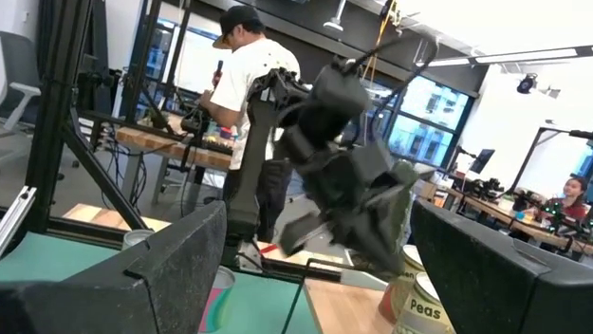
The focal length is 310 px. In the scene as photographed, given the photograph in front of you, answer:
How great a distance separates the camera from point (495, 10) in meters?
3.251

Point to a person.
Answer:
(241, 102)

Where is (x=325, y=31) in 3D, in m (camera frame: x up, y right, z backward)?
(1.620, 0.352, -3.693)

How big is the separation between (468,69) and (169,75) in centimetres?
410.6

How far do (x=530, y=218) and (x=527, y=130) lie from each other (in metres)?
1.693

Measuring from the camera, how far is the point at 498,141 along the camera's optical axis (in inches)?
172.25

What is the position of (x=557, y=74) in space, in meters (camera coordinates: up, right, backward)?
(1.221, 3.443, -4.028)

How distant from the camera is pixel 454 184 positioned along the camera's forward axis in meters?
3.866

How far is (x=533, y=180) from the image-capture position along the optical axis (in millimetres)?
3893

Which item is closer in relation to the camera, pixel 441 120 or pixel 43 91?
pixel 43 91

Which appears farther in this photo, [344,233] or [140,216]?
[140,216]

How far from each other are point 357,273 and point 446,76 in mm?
4714

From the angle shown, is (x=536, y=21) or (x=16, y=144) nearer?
(x=16, y=144)

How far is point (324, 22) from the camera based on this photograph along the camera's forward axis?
3673mm

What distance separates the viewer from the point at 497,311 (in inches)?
2.69

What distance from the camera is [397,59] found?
4043 millimetres

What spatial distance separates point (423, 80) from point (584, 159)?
2132 mm

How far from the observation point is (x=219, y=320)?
1.660ft
